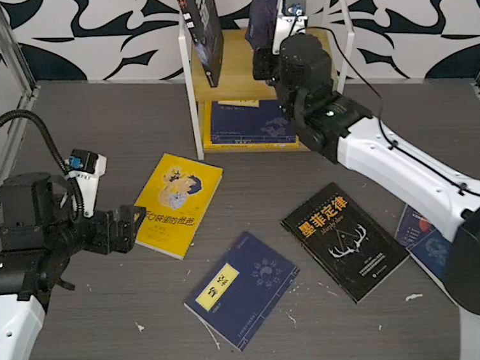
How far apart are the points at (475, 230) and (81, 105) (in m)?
1.02
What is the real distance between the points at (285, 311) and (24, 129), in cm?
76.5
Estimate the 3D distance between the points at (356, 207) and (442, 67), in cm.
50.4
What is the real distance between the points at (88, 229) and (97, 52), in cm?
65.1
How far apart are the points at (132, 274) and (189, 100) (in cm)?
35.3
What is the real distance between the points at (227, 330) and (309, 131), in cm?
41.8
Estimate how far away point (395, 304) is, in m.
0.89
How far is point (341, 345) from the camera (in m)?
0.84
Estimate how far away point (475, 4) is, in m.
1.13
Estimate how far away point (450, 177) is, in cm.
54.7
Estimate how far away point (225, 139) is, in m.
1.06
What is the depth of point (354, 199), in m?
1.00
